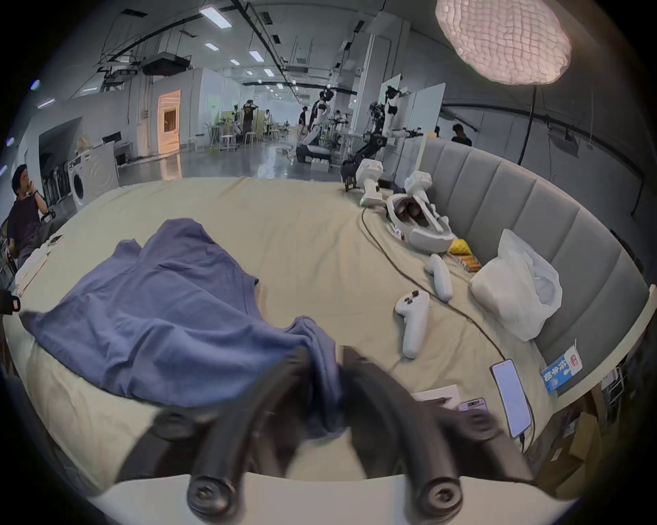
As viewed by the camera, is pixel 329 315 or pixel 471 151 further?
pixel 471 151

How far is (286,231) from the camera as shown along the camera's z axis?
1.603 feet

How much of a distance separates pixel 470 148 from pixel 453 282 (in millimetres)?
559

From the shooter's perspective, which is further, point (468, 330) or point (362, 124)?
point (362, 124)

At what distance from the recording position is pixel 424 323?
28.5 centimetres

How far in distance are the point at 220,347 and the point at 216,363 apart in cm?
2.4

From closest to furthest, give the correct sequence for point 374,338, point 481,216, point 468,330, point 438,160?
point 374,338 → point 468,330 → point 481,216 → point 438,160

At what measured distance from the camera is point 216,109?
14.572 feet

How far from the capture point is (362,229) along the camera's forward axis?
0.560 m

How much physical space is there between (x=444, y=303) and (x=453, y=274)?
0.449 feet

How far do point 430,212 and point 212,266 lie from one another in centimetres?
66.5

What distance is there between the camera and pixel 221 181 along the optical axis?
2.470 feet

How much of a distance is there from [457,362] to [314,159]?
351.0 cm

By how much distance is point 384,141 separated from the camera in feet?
6.998

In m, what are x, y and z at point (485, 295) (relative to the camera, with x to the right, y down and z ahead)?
(0.381, 0.080, 0.368)

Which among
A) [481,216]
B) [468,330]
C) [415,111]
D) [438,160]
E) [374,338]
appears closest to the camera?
[374,338]

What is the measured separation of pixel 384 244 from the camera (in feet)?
1.686

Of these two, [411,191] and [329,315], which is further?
[411,191]

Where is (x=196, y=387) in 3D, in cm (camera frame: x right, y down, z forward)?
(-14.5, 13.7, 15.1)

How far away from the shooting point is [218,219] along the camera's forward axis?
1.598 ft

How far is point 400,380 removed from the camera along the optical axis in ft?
0.770

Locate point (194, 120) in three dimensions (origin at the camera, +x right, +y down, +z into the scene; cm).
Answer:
(-426.0, -452.6, 406.9)

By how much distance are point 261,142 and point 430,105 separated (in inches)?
213.89
